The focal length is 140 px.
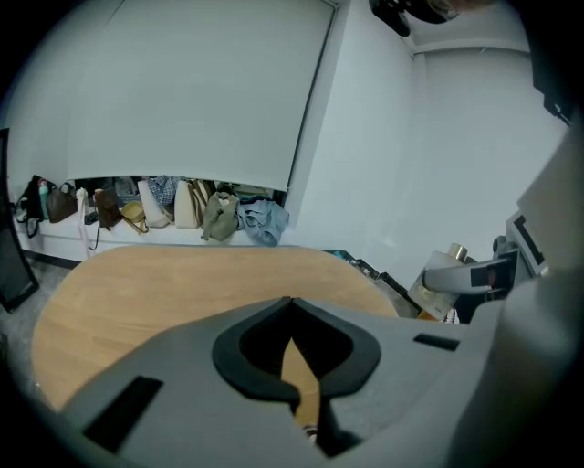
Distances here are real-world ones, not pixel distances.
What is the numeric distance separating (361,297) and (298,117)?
1068mm

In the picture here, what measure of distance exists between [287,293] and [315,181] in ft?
2.23

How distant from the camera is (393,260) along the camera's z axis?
1.21 metres

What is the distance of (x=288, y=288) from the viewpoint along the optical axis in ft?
1.17

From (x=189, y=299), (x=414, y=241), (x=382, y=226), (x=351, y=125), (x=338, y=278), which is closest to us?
(x=189, y=299)

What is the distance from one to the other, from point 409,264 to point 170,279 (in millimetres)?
1673

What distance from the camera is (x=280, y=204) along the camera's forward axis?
107.0cm

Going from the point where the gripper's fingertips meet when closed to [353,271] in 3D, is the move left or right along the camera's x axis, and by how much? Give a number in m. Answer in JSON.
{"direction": "right", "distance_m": 0.233}

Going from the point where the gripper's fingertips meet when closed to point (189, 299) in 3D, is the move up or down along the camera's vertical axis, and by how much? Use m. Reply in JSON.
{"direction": "down", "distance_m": 0.096}

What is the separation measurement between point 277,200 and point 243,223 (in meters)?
0.41

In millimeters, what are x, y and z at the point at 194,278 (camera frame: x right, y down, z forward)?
(-249, 120, 300)

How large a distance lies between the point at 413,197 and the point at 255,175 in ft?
4.73

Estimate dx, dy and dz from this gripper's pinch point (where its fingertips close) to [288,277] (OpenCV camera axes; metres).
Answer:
(-0.018, 0.084, 0.288)

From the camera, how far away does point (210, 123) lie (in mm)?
602

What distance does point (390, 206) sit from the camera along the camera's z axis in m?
1.26

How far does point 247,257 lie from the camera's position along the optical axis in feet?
1.46

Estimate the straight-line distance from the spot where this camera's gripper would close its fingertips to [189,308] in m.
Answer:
0.27

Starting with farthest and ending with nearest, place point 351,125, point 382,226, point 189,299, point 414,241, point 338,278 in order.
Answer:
point 382,226, point 414,241, point 351,125, point 338,278, point 189,299

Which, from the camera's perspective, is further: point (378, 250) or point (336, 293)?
point (378, 250)

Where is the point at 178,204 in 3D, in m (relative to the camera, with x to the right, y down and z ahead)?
(-0.574, -0.137, 0.574)

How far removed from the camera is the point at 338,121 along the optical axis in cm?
68.9

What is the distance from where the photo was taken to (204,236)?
0.59 m

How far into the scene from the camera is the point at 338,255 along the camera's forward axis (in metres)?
1.00

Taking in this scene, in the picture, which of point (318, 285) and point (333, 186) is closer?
point (318, 285)

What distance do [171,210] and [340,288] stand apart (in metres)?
0.85

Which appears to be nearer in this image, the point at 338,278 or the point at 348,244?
the point at 338,278

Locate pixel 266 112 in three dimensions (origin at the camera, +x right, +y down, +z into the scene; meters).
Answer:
(-0.157, -0.737, 0.695)
